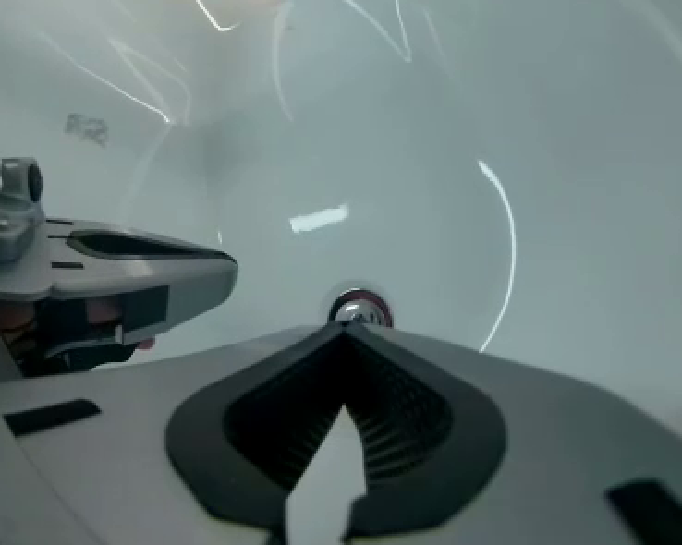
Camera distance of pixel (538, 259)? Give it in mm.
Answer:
207 mm
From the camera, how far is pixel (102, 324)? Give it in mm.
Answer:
98 mm
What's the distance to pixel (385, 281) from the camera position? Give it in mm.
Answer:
266 mm
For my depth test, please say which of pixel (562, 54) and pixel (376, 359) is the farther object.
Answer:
pixel (562, 54)
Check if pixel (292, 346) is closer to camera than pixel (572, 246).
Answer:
yes
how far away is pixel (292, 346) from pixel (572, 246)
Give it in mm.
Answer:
227 mm
